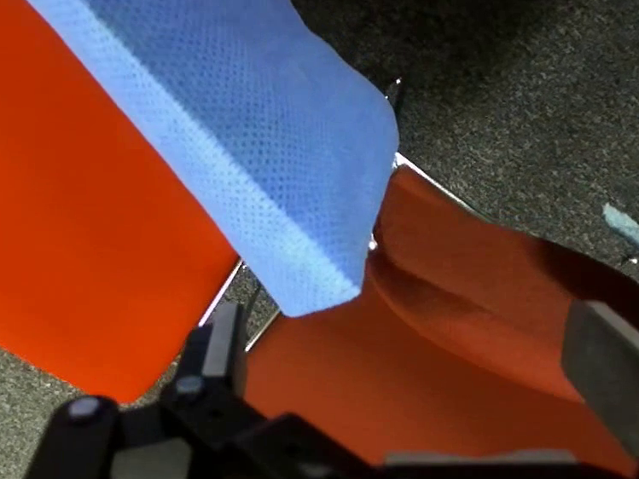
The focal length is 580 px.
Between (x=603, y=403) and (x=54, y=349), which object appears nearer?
(x=603, y=403)

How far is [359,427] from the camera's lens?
63.2 cm

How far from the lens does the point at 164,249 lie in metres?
0.58

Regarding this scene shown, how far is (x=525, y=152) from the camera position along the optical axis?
3.091 feet

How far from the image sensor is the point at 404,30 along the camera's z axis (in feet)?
2.95

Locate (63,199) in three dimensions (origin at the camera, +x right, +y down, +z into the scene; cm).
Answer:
(-26.1, -4.1, 58.1)

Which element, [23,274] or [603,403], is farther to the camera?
[23,274]

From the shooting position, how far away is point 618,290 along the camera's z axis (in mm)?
377

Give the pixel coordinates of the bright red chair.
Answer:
(3, 188)

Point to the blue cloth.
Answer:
[251,89]

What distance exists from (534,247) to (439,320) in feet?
0.77

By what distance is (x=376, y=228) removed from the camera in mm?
352

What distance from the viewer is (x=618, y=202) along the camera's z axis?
0.95 meters

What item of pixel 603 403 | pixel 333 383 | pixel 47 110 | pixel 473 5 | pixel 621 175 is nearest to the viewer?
pixel 603 403

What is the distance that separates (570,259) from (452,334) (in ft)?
0.80

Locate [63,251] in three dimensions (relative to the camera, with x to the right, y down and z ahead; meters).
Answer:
(-0.271, 0.013, 0.602)

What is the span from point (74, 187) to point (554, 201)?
73.5cm

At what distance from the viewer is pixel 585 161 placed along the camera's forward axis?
3.067 ft

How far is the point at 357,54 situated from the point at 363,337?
19.83 inches
